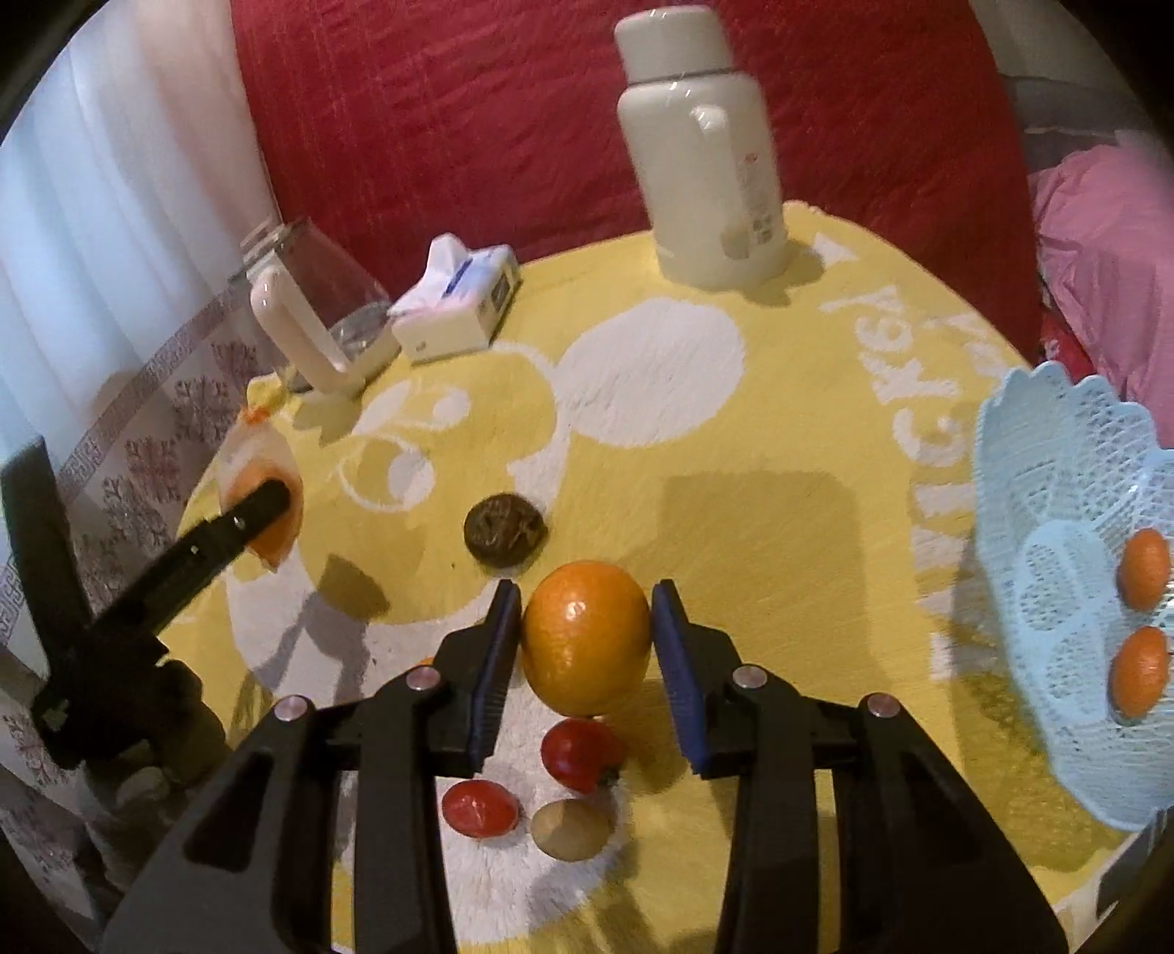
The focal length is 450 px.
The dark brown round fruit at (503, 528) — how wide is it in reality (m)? I'd put it at 0.039m.
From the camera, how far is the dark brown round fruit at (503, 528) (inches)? Maybe 8.7in.
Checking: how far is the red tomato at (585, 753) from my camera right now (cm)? Estimated at 13.8cm.
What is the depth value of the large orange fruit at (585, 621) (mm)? The camera is 107mm from the large orange fruit at (585, 621).
